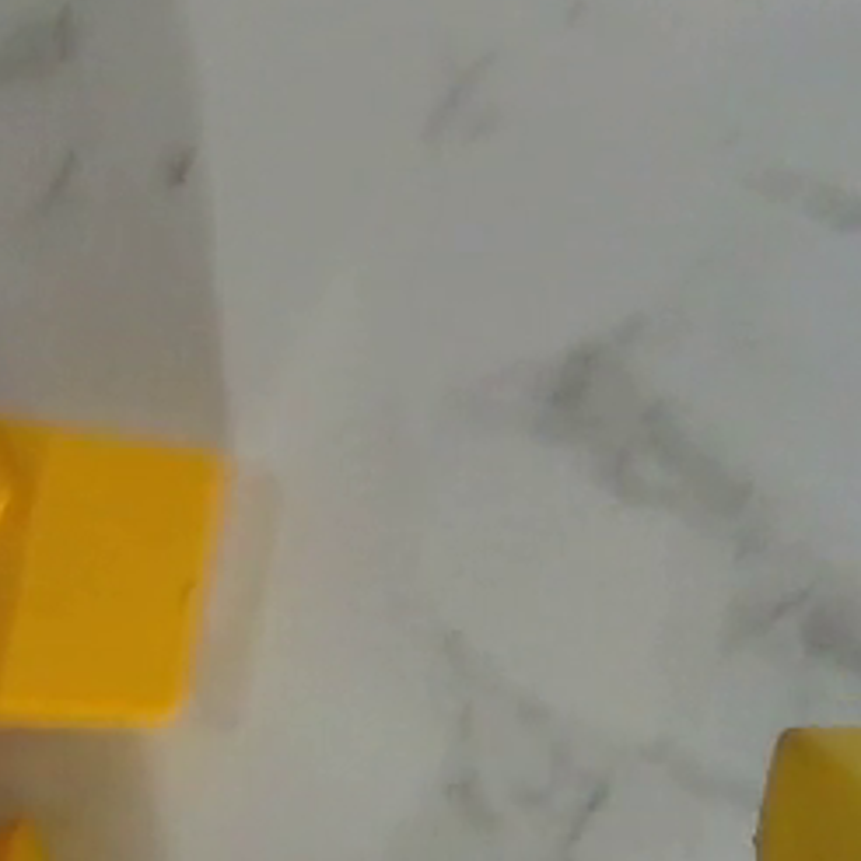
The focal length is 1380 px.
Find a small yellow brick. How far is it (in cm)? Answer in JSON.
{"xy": [43, 568], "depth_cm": 14.9}
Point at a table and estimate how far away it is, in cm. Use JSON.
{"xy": [715, 288], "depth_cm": 17.1}
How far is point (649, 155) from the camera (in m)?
0.175
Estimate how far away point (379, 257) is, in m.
0.177
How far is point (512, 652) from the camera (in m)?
0.168
